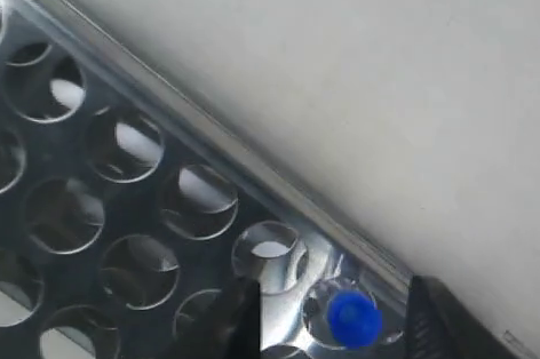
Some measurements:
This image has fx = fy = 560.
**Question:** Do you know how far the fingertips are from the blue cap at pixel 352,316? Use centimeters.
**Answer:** 1.2 centimeters.

